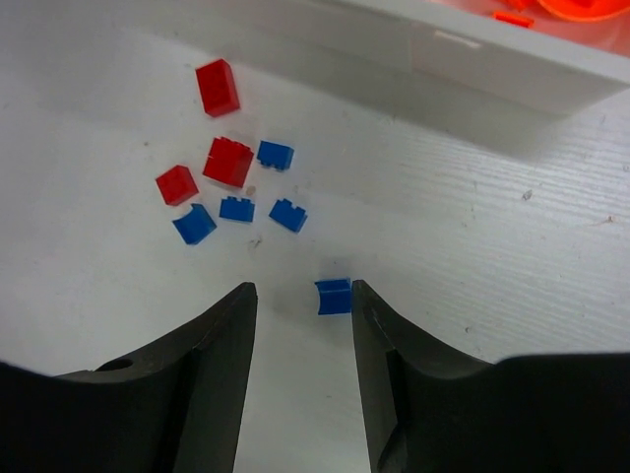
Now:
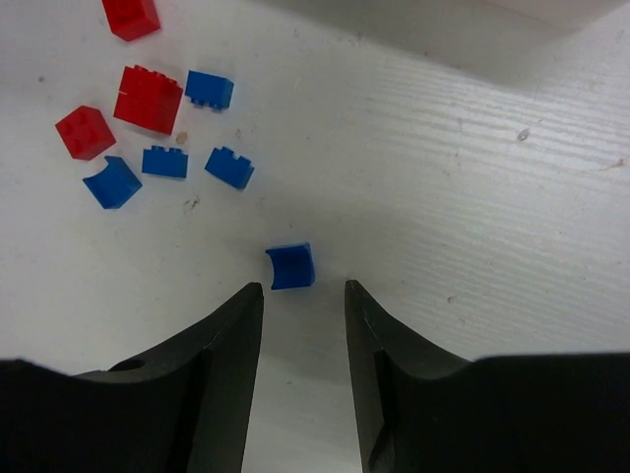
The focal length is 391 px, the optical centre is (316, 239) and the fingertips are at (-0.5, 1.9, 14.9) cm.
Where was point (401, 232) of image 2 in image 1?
[426, 271]
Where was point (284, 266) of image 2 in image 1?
[329, 295]
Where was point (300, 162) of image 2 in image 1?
[345, 212]
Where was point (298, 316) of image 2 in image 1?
[339, 338]
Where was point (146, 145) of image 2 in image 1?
[223, 196]
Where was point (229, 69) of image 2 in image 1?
[291, 139]
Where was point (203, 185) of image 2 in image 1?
[265, 228]
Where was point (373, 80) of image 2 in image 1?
[405, 150]
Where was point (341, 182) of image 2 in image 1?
[377, 229]
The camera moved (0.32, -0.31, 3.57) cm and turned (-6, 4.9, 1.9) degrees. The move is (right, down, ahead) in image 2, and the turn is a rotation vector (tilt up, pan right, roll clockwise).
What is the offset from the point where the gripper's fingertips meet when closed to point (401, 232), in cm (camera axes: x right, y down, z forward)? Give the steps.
Same point in image 1: (426, 271)
Lens distortion: small
Without the rotation = (426, 271) rotated by (6, -4.9, -1.9) degrees = (391, 227)
Disparity in x = 391 − 401 = -10 px
Pixels from centre = 391 − 316 = 75 px
Depth = (focal length × move right − pixels from centre × move ahead) ÷ disparity = (391 × 0.32 − 75 × 3.57) ÷ (-10) = (125.12 − 267.75) ÷ (-10) = -142.63 ÷ (-10) = 14.3 cm
Right of the camera = (x − centre x) × depth ÷ focal length = (401 − 316) × 14.3 ÷ 391 = 3.1 cm
Down from the camera = (y − centre y) × depth ÷ focal length = (232 − 239) × 14.3 ÷ 391 = -0.3 cm
From the fingertips = (right, down, depth) − fingertips = (3.1, -0.3, 14.3) − (-0.5, 1.9, 14.9) = (3.6, -2.2, -0.6) cm
Between the fingers? no
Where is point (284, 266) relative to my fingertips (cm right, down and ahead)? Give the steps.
Same point in image 1: (329, 295)
Lens distortion: small
Without the rotation = (329, 295) rotated by (6, -4.9, -1.9) degrees = (297, 254)
Disparity in x = 297 − 284 = 13 px
Pixels from centre = 297 − 316 = -19 px
Depth = (focal length × move right − pixels from centre × move ahead) ÷ disparity = (391 × 0.32 − (-19) × 3.57) ÷ 13 = (125.12 − (-67.83)) ÷ 13 = 192.95 ÷ 13 = 14.8 cm
Right of the camera = (x − centre x) × depth ÷ focal length = (284 − 316) × 14.8 ÷ 391 = -1.2 cm
Down from the camera = (y − centre y) × depth ÷ focal length = (266 − 239) × 14.8 ÷ 391 = 1.0 cm
From the fingertips = (right, down, depth) − fingertips = (-1.2, 1.0, 14.8) − (-0.5, 1.9, 14.9) = (-0.7, -0.9, -0.1) cm
Between the fingers? maybe
